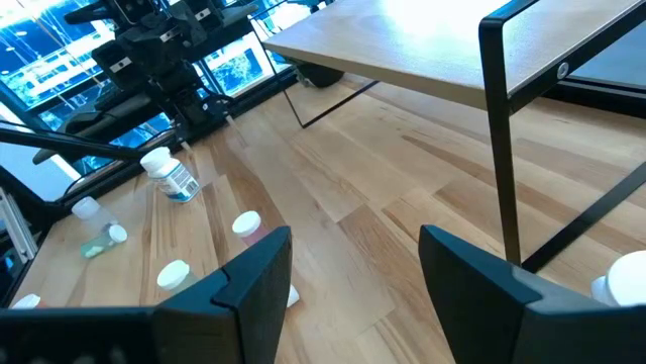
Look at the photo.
Q: With respect to the cap at pixel column 174, row 273, where is the white vial at pixel column 169, row 173 in depth from the camera: closer or farther?
A: farther
Q: Is the small pink bottle at pixel column 247, row 226 too far for the gripper's fingertips, given they can travel 10 in at most?
A: no
Q: To drag the white vial at pixel column 169, row 173 across to the cap at pixel column 174, row 273, does it go up or down in the image?
A: down
Q: In the photo, does the cap at pixel column 174, row 273 sit to the right or to the left of the fingertips?
A: left
